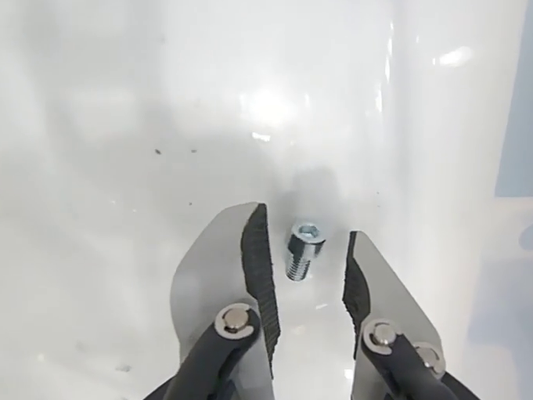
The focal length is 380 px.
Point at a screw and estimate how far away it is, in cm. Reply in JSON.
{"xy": [307, 239], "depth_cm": 12.3}
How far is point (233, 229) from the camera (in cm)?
11.0
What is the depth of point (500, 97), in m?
0.111
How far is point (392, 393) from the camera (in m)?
0.080
